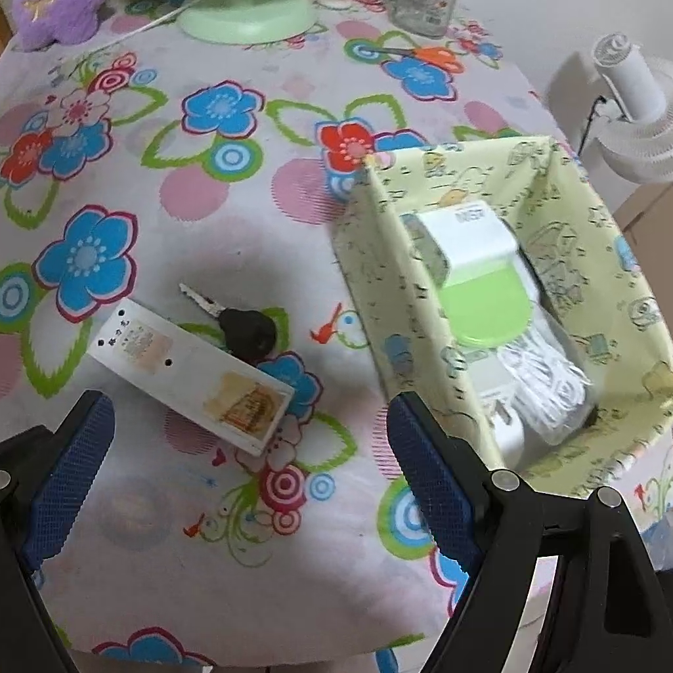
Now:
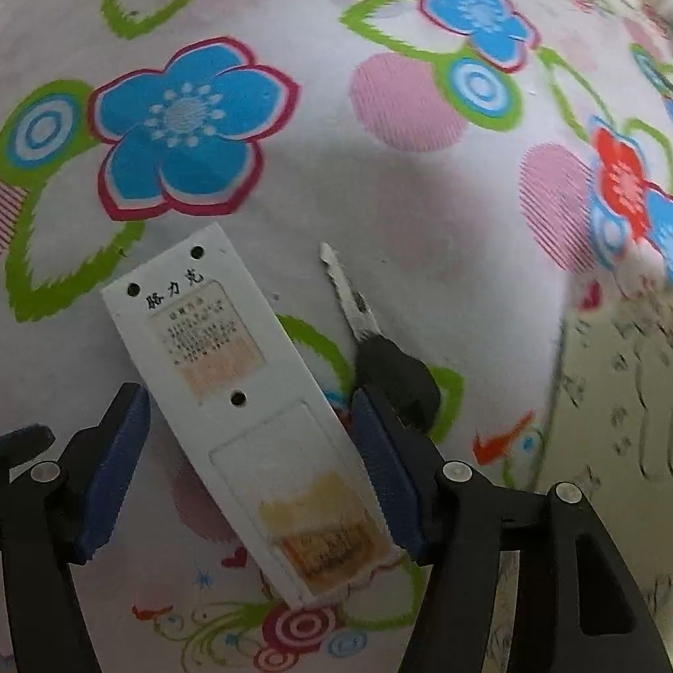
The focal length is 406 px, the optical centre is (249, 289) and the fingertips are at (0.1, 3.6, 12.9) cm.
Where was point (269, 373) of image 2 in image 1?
[176, 344]
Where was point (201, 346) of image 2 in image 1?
[141, 349]
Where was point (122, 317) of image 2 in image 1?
[101, 356]
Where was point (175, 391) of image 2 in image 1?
[139, 375]
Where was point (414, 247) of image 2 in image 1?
[225, 262]
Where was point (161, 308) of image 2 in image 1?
[117, 343]
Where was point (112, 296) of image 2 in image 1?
[92, 350]
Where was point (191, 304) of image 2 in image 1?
[128, 334]
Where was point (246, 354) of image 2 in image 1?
[163, 342]
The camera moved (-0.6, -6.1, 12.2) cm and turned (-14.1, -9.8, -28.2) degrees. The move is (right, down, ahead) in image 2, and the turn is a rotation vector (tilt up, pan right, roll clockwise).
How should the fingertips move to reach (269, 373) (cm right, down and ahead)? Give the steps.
Match in image 1: (176, 344)
Lens distortion: small
Without the rotation = (176, 344) rotated by (14.1, 9.8, 28.2) degrees = (251, 223)
Disparity in y = 223 - 373 = -150 px
Pixels from centre = 223 - 289 = -66 px
Depth = (focal length * move down - pixels from centre * move ahead) / disparity = (406 * (-6.1) - (-66) * 12.2) / (-150) = (-2476.6 - (-805.2)) / (-150) = -1671.4 / (-150) = 11.1 cm
Right of the camera = (x - centre x) * depth / focal length = (269 - 249) * 11.1 / 406 = 0.5 cm
Down from the camera = (y - centre y) * depth / focal length = (373 - 289) * 11.1 / 406 = 2.3 cm
From the fingertips = (right, down, depth) - fingertips = (0.5, 2.3, 11.1) - (0.1, 3.6, 12.9) = (0.4, -1.3, -1.8) cm
Between the fingers? maybe
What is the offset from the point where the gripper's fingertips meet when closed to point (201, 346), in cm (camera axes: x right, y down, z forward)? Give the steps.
Match in image 1: (141, 349)
Lens distortion: small
Without the rotation = (141, 349) rotated by (14.1, 9.8, 28.2) degrees = (219, 212)
Disparity in y = 212 - 346 = -134 px
Pixels from centre = 212 - 289 = -77 px
Depth = (focal length * move down - pixels from centre * move ahead) / disparity = (406 * (-6.1) - (-77) * 12.2) / (-134) = (-2476.6 - (-939.4)) / (-134) = -1537.2 / (-134) = 11.5 cm
Right of the camera = (x - centre x) * depth / focal length = (201 - 249) * 11.5 / 406 = -1.4 cm
Down from the camera = (y - centre y) * depth / focal length = (346 - 289) * 11.5 / 406 = 1.6 cm
From the fingertips = (right, down, depth) - fingertips = (-1.4, 1.6, 11.5) - (0.1, 3.6, 12.9) = (-1.5, -2.0, -1.4) cm
Between the fingers? no
